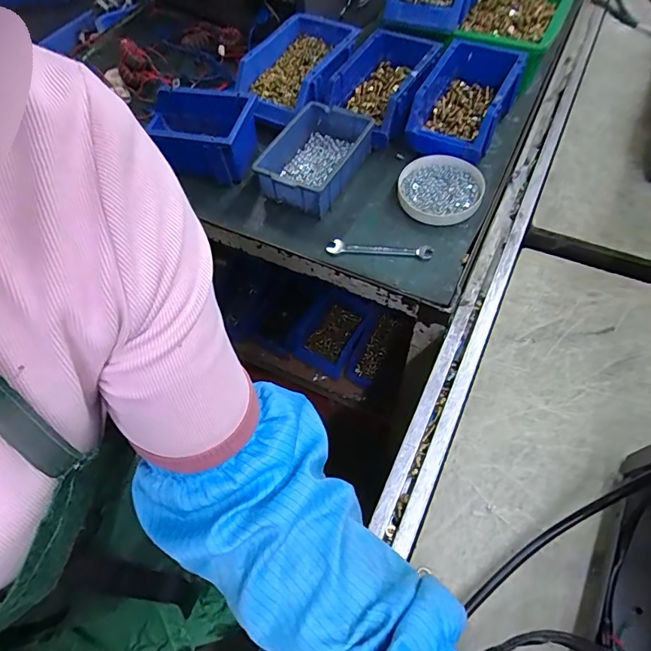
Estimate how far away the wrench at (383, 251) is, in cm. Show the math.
Edges: (326, 246), (433, 252)
Physical size across the line of sight ≈ 12.7 cm
Apparent size = sqrt((433 - 326)^2 + (252 - 246)^2) = 107 px
Focal length ≈ 440 px
Depth = focal length * physical size / apparent size = 440 * 12.7 / 107 = 52.2 cm
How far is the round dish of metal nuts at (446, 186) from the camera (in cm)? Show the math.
Edges: (397, 190), (485, 190)
Physical size across the line of sight ≈ 11.2 cm
Apparent size = 485 - 397 = 88 px
Depth = focal length * physical size / apparent size = 440 * 11.2 / 88 = 56.0 cm
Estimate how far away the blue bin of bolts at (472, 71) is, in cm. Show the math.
Edges: (481, 43), (447, 155)
Physical size across the line of sight ≈ 15.7 cm
Apparent size = sqrt((481 - 447)^2 + (155 - 43)^2) = 117 px
Depth = focal length * physical size / apparent size = 440 * 15.7 / 117 = 59.0 cm
